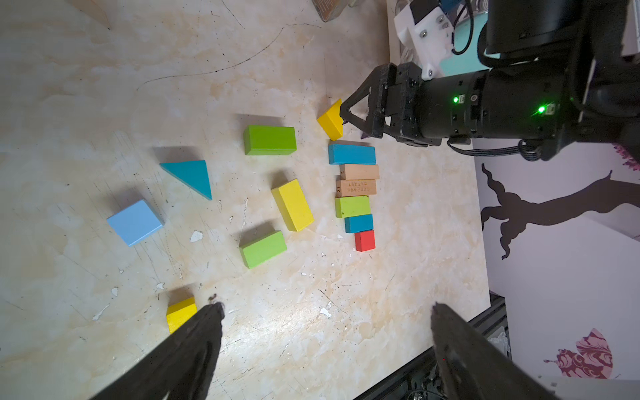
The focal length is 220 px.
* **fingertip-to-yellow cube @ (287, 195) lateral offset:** 0.043 m left
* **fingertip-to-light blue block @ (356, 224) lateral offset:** 0.056 m right
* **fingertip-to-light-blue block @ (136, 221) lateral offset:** 0.169 m left
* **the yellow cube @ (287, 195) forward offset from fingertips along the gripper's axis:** 0.190 m
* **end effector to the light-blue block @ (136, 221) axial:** 0.108 m
